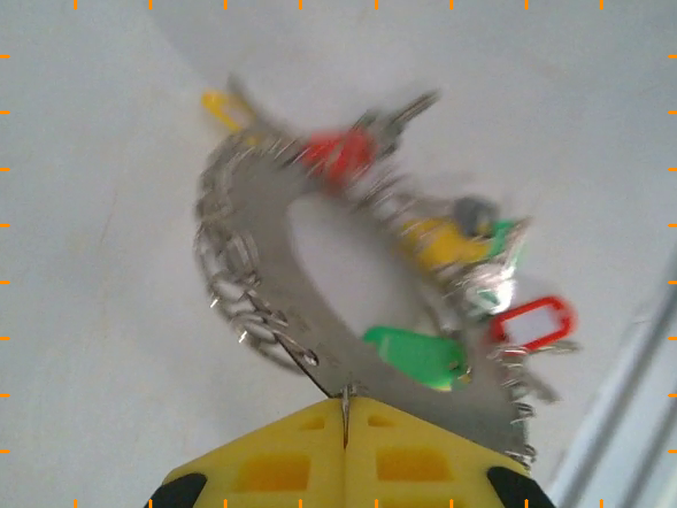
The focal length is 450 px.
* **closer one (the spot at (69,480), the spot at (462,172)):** The spot at (69,480).
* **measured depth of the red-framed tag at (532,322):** 23 cm.
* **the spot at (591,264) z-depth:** 25 cm.
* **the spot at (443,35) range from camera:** 25 cm.
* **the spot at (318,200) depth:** 22 cm.
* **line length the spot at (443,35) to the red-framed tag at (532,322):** 16 cm.
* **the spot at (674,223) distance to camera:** 26 cm.
